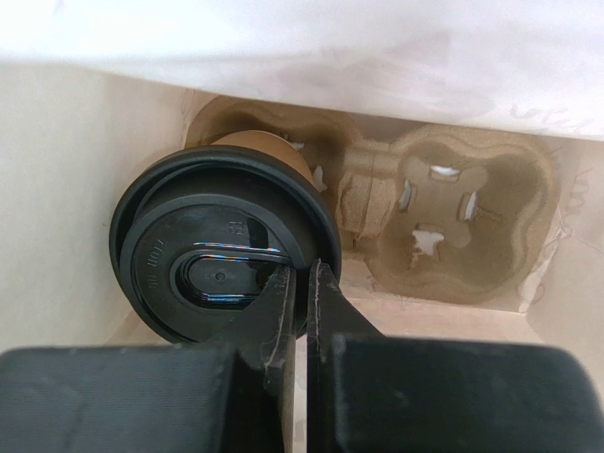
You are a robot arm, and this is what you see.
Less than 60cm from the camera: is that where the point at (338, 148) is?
Yep

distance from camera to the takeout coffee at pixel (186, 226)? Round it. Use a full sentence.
The picture puts the takeout coffee at pixel (186, 226) at a depth of 14cm.

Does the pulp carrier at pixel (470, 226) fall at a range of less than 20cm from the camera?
Nope

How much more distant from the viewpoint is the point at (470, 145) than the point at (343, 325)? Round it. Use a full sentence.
The point at (470, 145) sits deeper in the scene than the point at (343, 325), by 15cm.

